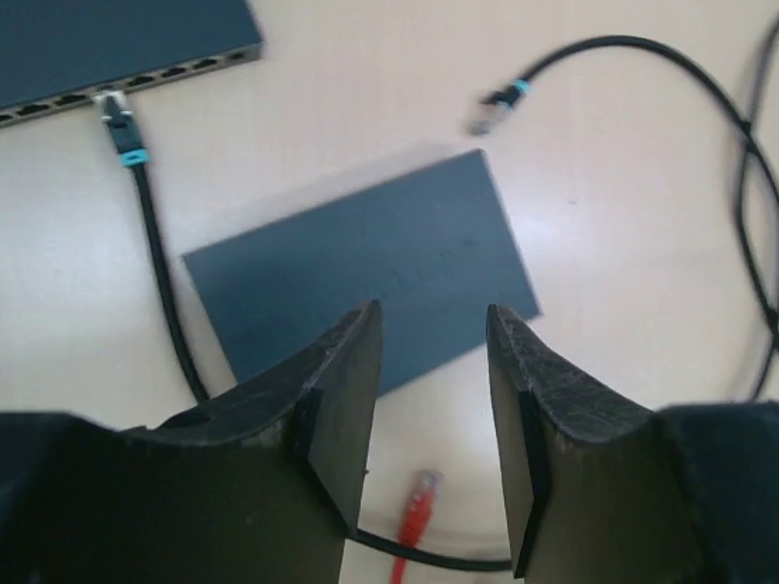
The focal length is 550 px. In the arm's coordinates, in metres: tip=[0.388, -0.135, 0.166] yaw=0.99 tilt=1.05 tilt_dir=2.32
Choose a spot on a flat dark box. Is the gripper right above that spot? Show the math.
Flat dark box: at (366, 261)
Going straight down, the gripper lands at: (331, 316)
Offset right in the image ≈ 0.012 m
Offset up in the image ≈ 0.027 m
Image right, in the arm's axes = (cos(yaw), sin(yaw)) = (cos(0.99), sin(0.99)) = (0.549, 0.836)
Image up, in the arm's axes = (-sin(yaw), cos(yaw)) = (-0.836, 0.549)
Move = offset right × image right + offset up × image up = 0.012 × (0.549, 0.836) + 0.027 × (-0.836, 0.549) = (-0.016, 0.025) m
Goal = tip + move = (0.388, -0.135) + (-0.016, 0.025) = (0.372, -0.110) m
Length of the move = √((-0.016)² + 0.025²) = 0.030 m
Lined up (within 0.02 m)? 0.030 ≥ 0.02, so no
